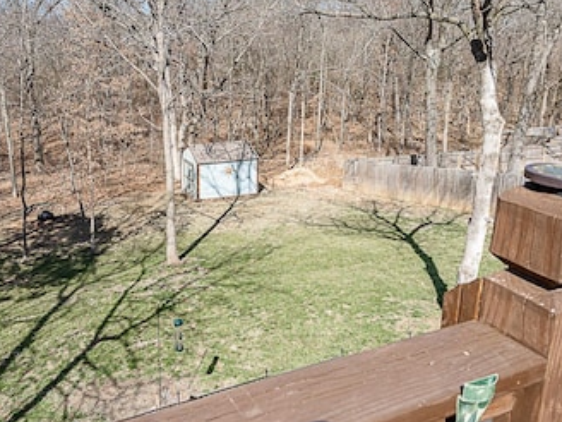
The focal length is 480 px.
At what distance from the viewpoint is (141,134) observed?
967 inches

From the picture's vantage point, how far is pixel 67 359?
7.07m

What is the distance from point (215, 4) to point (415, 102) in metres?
18.8

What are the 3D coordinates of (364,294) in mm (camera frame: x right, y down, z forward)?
(1347, 1365, 8716)

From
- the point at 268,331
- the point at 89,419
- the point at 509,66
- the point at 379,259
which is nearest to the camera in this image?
the point at 89,419

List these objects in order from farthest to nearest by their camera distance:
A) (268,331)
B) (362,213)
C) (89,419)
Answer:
1. (362,213)
2. (268,331)
3. (89,419)

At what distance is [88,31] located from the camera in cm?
1293

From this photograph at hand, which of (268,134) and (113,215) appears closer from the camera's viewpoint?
(113,215)

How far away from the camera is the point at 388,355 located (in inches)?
35.7

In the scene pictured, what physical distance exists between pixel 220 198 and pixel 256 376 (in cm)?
1024

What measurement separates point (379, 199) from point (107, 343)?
1015 centimetres

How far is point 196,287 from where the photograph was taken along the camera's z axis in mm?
9422

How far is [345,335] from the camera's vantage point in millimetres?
7456

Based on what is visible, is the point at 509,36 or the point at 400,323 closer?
the point at 400,323

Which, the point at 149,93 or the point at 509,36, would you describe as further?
the point at 149,93

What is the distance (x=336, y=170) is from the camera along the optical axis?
18672 mm

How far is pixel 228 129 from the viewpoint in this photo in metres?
25.0

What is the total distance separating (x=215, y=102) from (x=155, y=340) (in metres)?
15.2

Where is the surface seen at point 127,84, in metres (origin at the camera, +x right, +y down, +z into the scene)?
(-5.08, -4.17, 15.12)

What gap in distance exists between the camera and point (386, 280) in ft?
30.4

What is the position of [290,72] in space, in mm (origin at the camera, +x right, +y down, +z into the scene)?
(419, -7180, 24711)

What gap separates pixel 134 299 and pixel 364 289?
164 inches

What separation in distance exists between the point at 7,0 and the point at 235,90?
10.7 meters
